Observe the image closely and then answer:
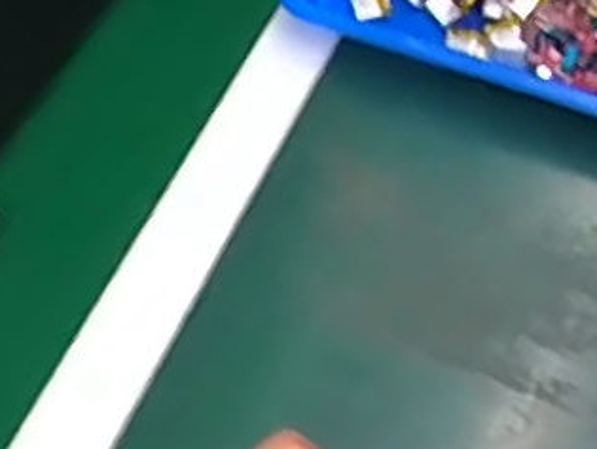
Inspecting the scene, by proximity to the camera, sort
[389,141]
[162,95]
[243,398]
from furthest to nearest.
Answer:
[162,95] > [389,141] > [243,398]

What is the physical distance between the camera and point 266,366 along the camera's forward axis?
1.610 ft

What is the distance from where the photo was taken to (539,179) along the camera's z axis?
1.781 feet

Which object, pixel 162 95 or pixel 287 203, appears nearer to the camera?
pixel 287 203

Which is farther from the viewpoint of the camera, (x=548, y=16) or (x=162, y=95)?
(x=162, y=95)

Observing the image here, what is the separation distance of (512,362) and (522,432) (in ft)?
0.110

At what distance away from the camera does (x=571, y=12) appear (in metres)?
0.582

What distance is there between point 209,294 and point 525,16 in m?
0.235

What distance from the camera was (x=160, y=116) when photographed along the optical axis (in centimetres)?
76.4

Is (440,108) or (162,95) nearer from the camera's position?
(440,108)

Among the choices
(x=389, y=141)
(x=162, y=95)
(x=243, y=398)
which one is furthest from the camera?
(x=162, y=95)

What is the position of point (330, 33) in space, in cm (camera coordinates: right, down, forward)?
(1.7, -10.1, 57.6)

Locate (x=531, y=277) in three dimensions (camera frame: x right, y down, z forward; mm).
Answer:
(111, 25, 519)

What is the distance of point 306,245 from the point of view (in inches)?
20.44

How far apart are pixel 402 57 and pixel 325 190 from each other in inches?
3.38

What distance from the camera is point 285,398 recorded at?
1.603 feet

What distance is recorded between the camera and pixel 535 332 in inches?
19.82

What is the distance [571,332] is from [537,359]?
0.076 feet

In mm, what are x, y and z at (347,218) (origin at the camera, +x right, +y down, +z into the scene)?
(24, -3, 531)

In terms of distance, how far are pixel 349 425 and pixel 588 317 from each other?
12.3cm

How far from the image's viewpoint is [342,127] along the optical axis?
55.4cm

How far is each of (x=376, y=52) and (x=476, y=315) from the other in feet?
0.497

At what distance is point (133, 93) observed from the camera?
756 mm
